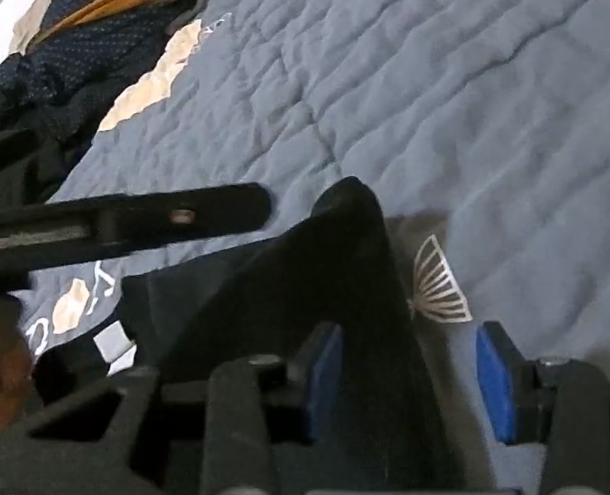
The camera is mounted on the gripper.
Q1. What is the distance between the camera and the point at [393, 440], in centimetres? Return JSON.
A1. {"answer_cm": 17.3}

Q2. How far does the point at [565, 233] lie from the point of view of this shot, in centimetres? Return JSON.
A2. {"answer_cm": 21.2}

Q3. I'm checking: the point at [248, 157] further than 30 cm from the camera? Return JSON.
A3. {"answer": true}

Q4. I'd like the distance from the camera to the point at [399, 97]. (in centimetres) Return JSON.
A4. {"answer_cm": 33.7}

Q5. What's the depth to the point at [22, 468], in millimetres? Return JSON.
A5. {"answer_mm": 65}

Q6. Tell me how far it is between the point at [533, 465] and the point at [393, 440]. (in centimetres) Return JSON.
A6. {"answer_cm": 4.5}

